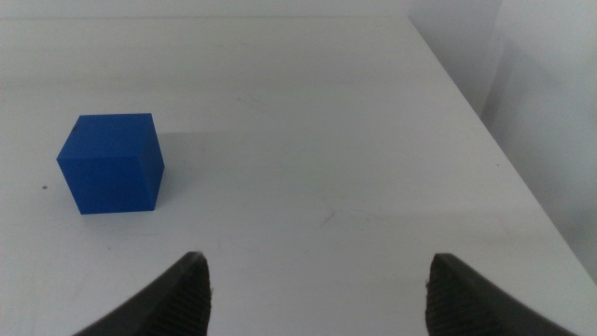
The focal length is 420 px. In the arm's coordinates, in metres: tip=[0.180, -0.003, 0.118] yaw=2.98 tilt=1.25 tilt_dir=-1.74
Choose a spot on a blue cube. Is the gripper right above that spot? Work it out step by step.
Blue cube: at (112, 163)
Spot straight below the gripper: below the image
Offset right in the image ≈ -0.125 m
Offset up in the image ≈ 0.142 m
Image right, in the arm's axes = (cos(yaw), sin(yaw)) = (cos(2.98), sin(2.98)) = (-0.987, 0.161)
Image up, in the arm's axes = (-sin(yaw), cos(yaw)) = (-0.161, -0.987)
Move = offset right * image right + offset up * image up = -0.125 * (-0.987, 0.161) + 0.142 * (-0.161, -0.987) = (0.101, -0.160) m
Goal = tip + move = (0.180, -0.003) + (0.101, -0.160) = (0.281, -0.163) m
Length of the move = sqrt(0.101^2 + (-0.160)^2) = 0.189 m
Lined up (within 0.02 m)? 0.189 >= 0.02, so no
